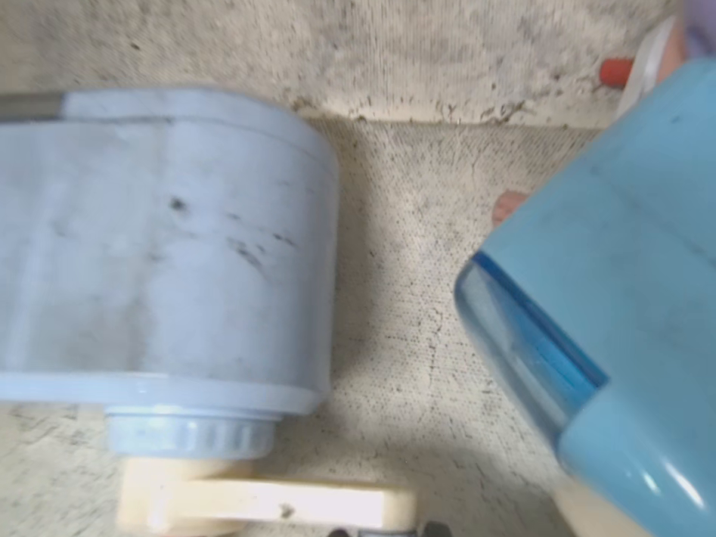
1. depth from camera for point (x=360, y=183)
About 15.5 cm.
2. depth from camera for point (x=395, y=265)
About 14.3 cm.
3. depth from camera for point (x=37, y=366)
About 8.9 cm.
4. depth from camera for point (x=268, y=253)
About 10.4 cm.
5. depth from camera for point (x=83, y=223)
About 9.8 cm.
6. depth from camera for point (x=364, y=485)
About 9.0 cm.
